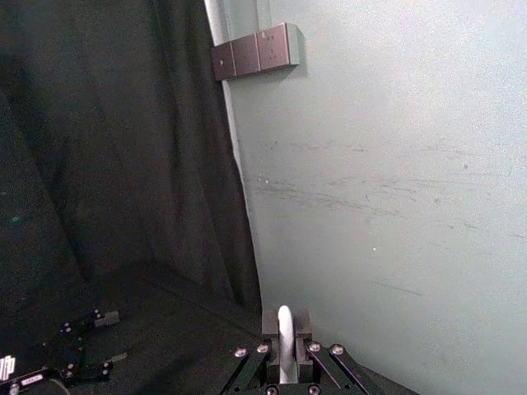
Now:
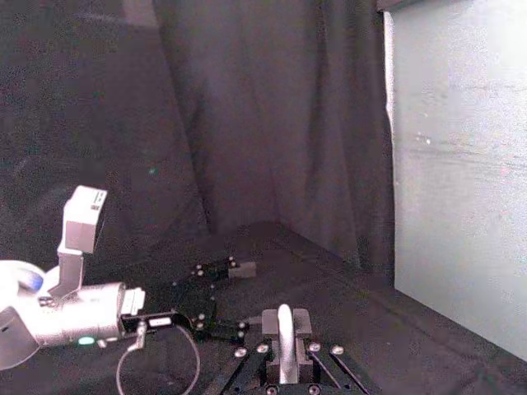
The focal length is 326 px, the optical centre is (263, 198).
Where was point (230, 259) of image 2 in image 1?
[96, 312]
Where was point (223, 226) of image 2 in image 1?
[97, 270]
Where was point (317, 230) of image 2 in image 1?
[189, 261]
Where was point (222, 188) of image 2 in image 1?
[92, 235]
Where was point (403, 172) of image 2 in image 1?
[254, 204]
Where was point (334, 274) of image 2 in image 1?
[194, 303]
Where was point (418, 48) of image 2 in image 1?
[251, 110]
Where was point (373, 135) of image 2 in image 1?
[226, 177]
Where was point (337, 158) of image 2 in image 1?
[199, 197]
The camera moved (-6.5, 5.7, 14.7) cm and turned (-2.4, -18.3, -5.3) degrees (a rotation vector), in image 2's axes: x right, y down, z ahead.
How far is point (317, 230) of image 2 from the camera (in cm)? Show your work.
Same point in image 1: (189, 261)
Lens distortion: small
With the camera's turn undone = (189, 261) rotated by (2.4, 18.3, 5.3) degrees = (290, 243)
Shift in x = 290 - 317 = -27 px
Pixels from centre = 290 - 263 = 27 px
Depth = (focal length * move right - pixels from centre * move ahead) / shift = (326 * (-6.5) - 27 * 14.7) / (-27) = (-2119 - 396.9) / (-27) = -2515.9 / (-27) = 93.2 cm
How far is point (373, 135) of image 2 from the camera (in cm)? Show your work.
Same point in image 1: (226, 177)
Lens distortion: small
With the camera's turn undone = (226, 177) rotated by (2.4, 18.3, 5.3) degrees = (334, 164)
Shift in x = 334 - 373 = -39 px
Pixels from centre = 334 - 263 = 71 px
Depth = (focal length * move right - pixels from centre * move ahead) / shift = (326 * (-6.5) - 71 * 14.7) / (-39) = (-2119 - 1043.7) / (-39) = -3162.7 / (-39) = 81.1 cm
